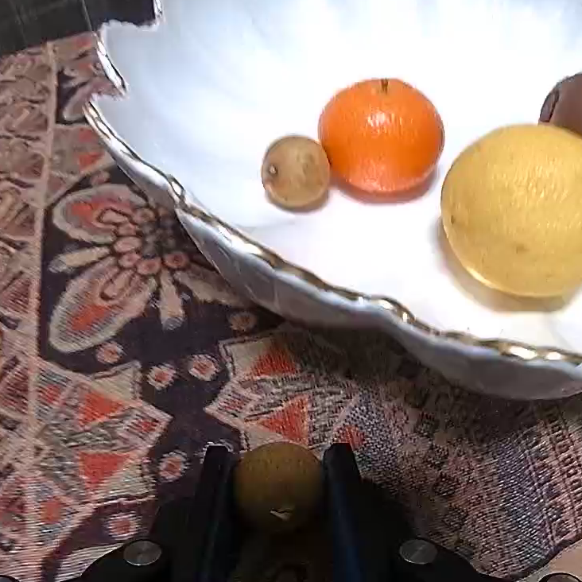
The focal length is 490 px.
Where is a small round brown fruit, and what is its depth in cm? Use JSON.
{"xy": [293, 168], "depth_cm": 16.0}
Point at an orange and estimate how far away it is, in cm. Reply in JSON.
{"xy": [382, 136], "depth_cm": 15.7}
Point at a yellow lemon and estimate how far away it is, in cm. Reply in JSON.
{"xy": [532, 197], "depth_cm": 11.5}
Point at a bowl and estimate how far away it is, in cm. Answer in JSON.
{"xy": [240, 60], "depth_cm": 20.3}
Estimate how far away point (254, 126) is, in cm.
19.5
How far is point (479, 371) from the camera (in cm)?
9.1
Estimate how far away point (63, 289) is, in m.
0.173
